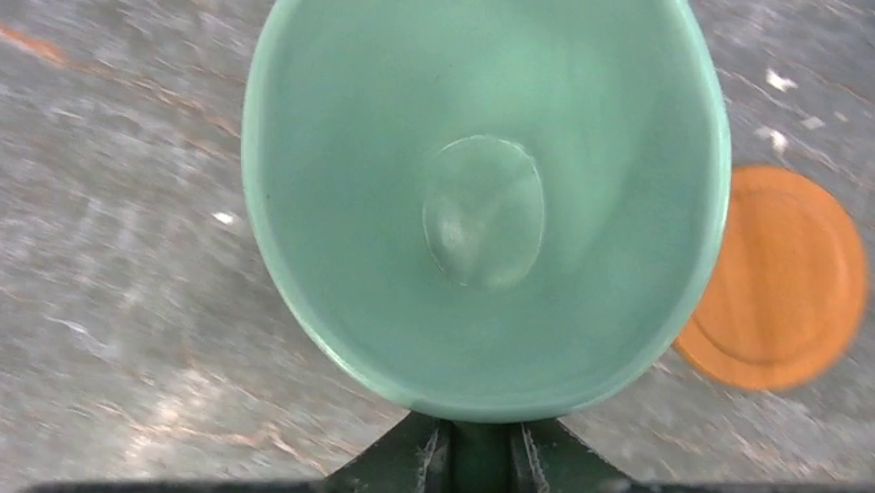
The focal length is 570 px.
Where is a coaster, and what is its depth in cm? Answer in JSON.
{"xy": [766, 335], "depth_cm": 22.7}
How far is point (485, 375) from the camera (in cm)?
10.8
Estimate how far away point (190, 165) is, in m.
0.208
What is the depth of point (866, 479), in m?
0.235
